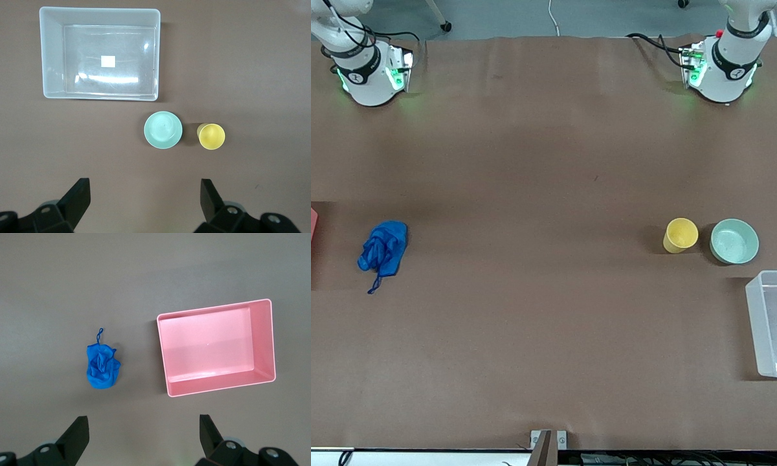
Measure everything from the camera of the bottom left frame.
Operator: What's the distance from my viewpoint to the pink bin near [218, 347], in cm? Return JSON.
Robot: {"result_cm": 62.2}
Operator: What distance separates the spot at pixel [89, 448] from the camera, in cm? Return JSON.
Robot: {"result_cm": 67.2}
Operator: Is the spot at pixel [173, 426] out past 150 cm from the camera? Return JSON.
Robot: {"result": false}
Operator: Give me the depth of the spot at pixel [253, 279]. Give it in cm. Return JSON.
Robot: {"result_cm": 59.4}
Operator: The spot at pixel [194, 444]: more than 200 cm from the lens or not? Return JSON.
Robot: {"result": false}
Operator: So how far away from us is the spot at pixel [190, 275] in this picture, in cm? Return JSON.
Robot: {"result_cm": 58.8}
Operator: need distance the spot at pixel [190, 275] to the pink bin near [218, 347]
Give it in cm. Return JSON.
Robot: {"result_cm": 24.7}
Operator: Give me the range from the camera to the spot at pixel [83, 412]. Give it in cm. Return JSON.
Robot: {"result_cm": 65.2}
